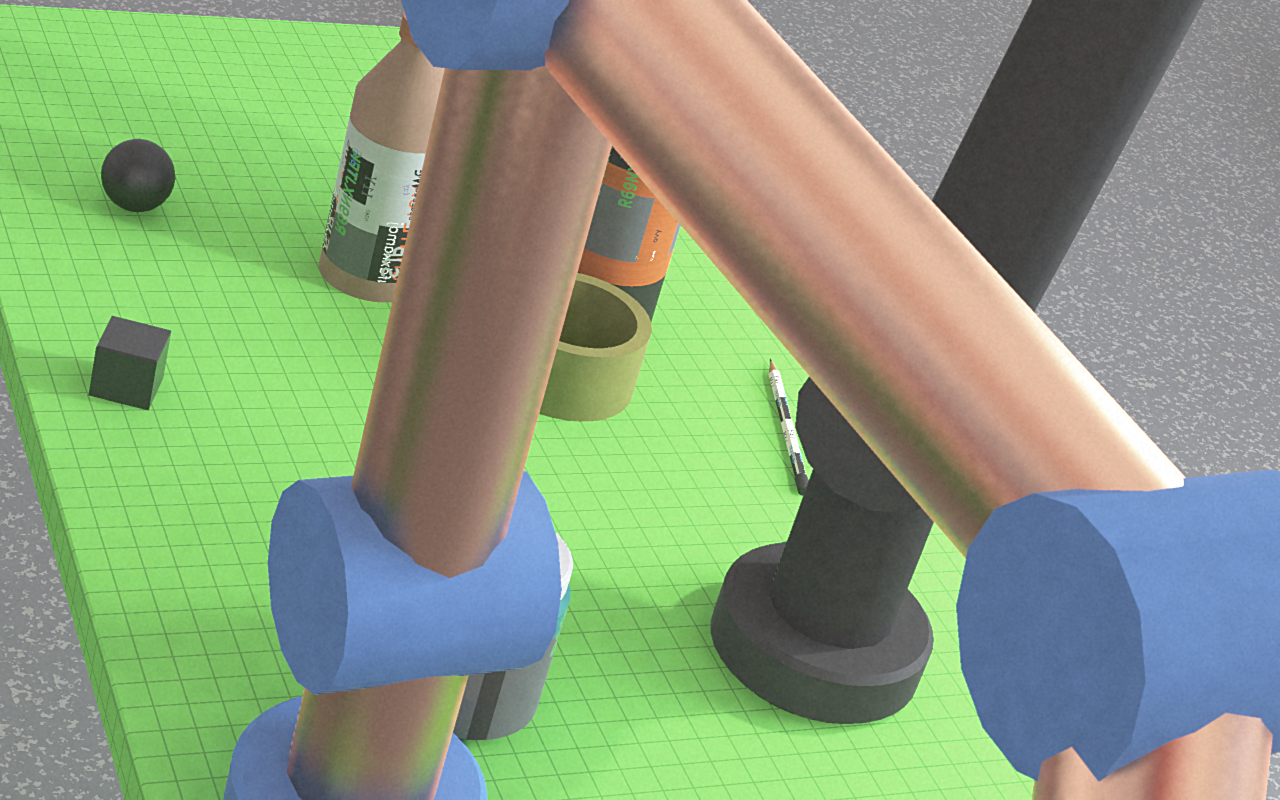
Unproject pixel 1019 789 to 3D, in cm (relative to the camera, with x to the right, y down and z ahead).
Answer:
(20.2, 20.7, 129.6)

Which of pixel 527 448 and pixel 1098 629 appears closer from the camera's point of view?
pixel 1098 629

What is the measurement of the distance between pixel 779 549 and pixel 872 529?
0.113m

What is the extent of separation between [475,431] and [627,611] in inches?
14.67

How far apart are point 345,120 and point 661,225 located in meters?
0.303

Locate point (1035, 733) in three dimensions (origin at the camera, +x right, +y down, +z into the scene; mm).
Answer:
(123, 104, 757)

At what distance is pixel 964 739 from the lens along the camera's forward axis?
1.319m

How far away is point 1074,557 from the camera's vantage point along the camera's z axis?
73.6cm

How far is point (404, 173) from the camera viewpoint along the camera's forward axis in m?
1.479

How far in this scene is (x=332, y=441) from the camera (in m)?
1.397

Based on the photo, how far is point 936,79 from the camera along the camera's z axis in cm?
357.3

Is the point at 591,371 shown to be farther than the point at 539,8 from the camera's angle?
Yes

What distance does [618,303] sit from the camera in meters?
1.515

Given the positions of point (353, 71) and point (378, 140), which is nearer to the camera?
point (378, 140)

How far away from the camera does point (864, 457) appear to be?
122.0 cm

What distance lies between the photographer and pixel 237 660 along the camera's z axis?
4.018ft

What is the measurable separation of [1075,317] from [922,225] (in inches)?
91.02

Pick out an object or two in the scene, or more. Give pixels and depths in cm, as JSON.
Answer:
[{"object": "pencil", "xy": [788, 429], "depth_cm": 151.5}, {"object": "ball", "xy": [138, 175], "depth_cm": 151.6}]
